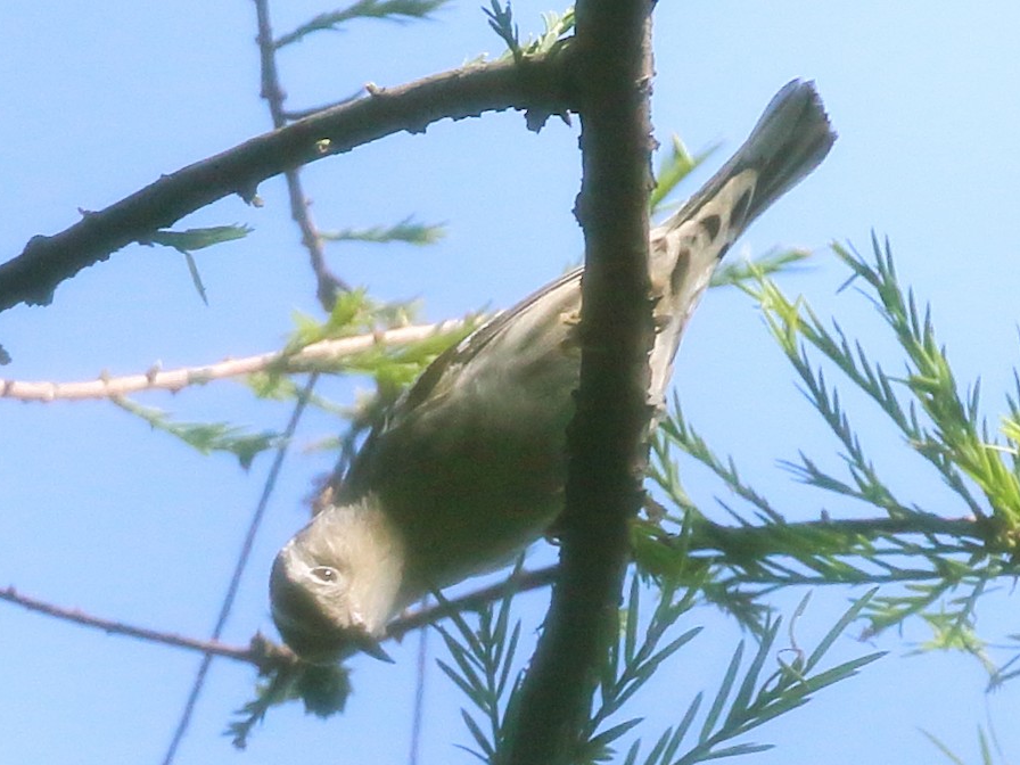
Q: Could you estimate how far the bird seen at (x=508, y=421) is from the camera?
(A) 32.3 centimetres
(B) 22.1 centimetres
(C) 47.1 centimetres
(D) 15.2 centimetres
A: (A) 32.3 centimetres
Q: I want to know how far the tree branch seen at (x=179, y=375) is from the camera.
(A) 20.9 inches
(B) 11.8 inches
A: (B) 11.8 inches
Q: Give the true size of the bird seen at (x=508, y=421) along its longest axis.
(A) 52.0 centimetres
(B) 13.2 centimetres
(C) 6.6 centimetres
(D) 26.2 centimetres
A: (B) 13.2 centimetres
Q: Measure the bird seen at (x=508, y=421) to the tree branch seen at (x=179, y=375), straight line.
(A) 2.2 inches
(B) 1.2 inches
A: (A) 2.2 inches
